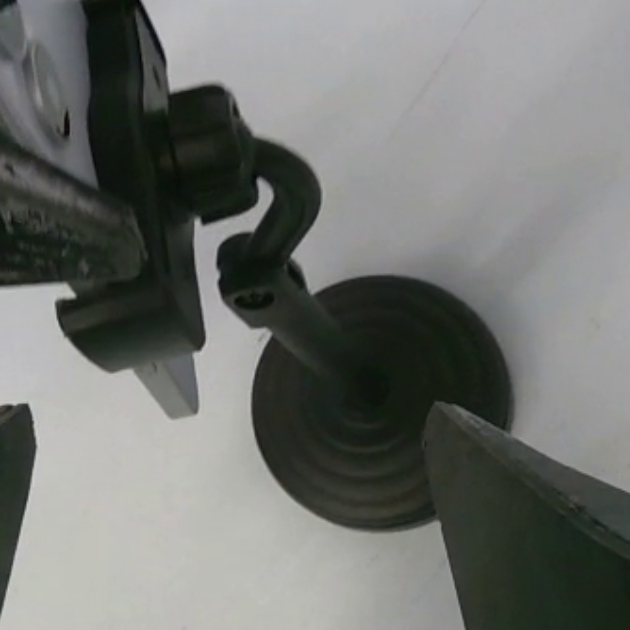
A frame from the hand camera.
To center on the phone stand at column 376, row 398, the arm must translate right.
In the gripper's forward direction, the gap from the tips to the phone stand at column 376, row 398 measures 3.8 in.
